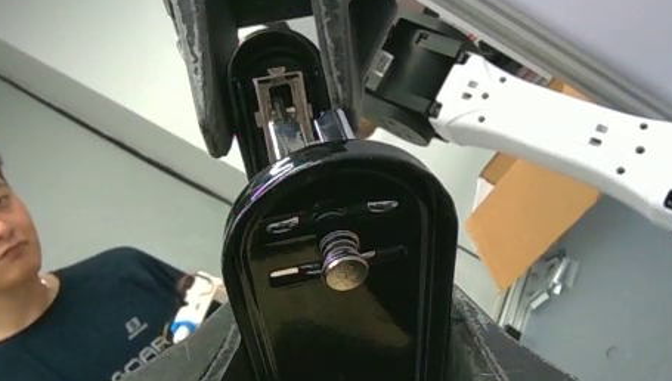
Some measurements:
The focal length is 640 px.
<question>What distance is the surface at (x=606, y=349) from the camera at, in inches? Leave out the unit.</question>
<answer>25.8</answer>
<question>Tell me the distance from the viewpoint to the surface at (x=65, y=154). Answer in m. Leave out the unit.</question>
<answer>2.822</answer>
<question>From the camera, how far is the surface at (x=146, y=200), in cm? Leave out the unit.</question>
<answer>284.4</answer>
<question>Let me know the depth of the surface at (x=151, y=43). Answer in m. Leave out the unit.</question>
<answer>2.879</answer>
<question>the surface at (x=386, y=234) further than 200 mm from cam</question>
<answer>No</answer>
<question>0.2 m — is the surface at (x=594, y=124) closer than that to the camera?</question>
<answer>No</answer>
